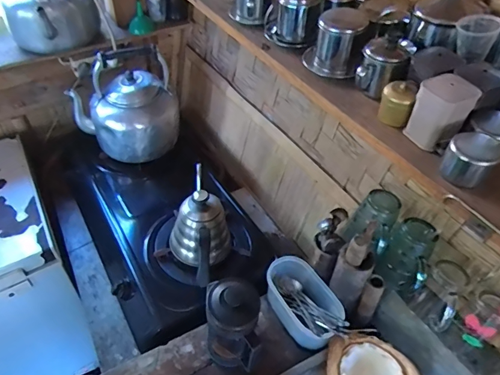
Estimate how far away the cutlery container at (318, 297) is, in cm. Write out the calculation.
Opposite edges: (270, 264), (331, 337)
Actual size ≈ 18.9 cm
Size in pixels = √((331 − 270)² + (337 − 264)²) = 95 px
Focal length ≈ 390 px
Distance = focal length × actual size / size in pixels = 390 × 18.9 / 95 = 77.6 cm
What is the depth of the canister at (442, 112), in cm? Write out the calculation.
Opposite edges: (461, 77), (416, 144)
Actual size ≈ 9.7 cm
Size in pixels = √((461 − 416)² + (144 − 77)²) = 81 px
Distance = focal length × actual size / size in pixels = 390 × 9.7 / 81 = 46.7 cm
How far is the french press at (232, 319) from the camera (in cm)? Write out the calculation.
Opposite edges: (233, 277), (232, 367)
Actual size ≈ 15.8 cm
Size in pixels = √((233 − 232)² + (367 − 277)²) = 90 px
Distance = focal length × actual size / size in pixels = 390 × 15.8 / 90 = 68.5 cm
